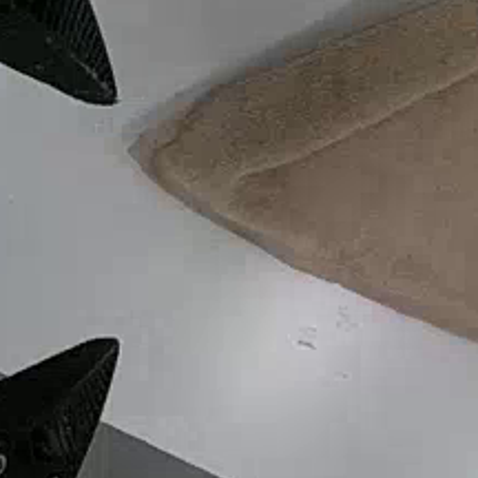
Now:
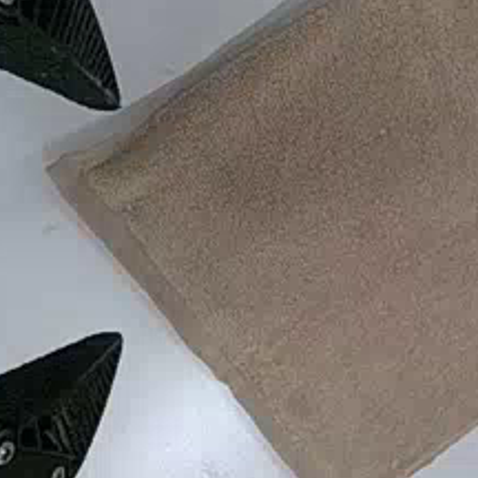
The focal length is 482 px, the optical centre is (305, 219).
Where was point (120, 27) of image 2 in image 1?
out of view
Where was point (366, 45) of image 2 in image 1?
out of view
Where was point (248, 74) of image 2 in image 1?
out of view
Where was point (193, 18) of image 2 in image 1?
out of view
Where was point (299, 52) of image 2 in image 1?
out of view
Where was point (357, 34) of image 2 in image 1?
out of view
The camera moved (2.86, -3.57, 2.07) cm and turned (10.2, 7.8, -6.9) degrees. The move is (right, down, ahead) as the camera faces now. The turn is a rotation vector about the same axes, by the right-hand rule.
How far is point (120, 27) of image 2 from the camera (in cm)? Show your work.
Same point in image 1: out of view, so can't triangulate
Estimated depth ≈ 21.5 cm
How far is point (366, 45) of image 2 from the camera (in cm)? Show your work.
Same point in image 1: out of view, so can't triangulate
Estimated depth ≈ 25.6 cm
